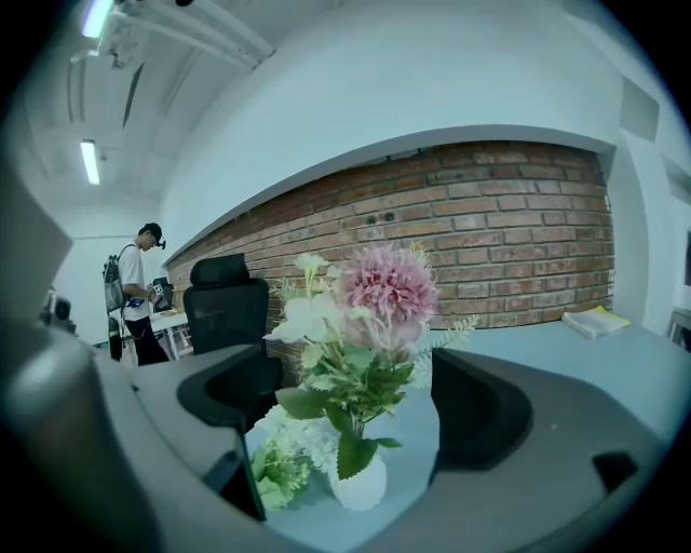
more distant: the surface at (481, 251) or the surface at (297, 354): surface at (297, 354)
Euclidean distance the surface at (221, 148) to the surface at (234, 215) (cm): 60
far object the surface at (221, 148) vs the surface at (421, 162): surface at (221, 148)
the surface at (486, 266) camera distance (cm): 46
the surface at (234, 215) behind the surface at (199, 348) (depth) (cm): 24
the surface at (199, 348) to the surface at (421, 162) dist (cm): 138
